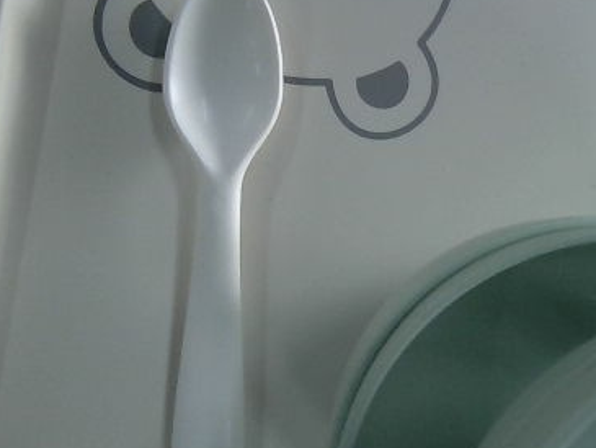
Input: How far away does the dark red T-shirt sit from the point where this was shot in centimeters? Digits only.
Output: no dark red T-shirt visible
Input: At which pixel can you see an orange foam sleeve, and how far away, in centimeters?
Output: can't see any orange foam sleeve
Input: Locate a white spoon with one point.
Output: [219, 195]
